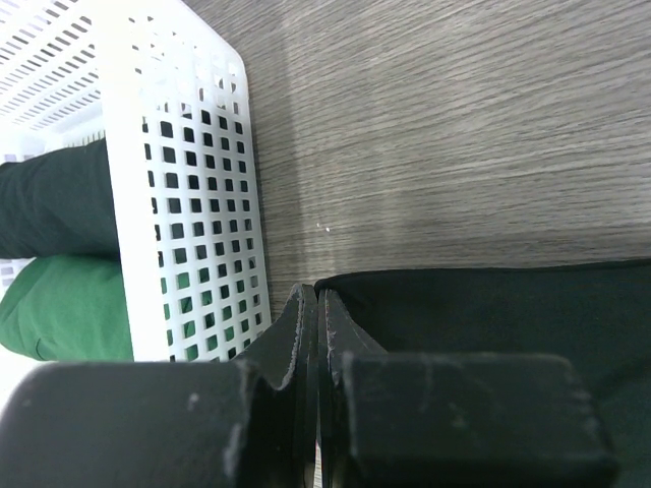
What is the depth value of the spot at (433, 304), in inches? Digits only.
7.5
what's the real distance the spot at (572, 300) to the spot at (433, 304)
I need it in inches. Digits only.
2.3
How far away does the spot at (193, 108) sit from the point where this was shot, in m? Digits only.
0.179
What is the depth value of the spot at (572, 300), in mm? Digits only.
157
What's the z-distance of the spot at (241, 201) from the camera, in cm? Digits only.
21.3
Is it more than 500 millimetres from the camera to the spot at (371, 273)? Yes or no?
no
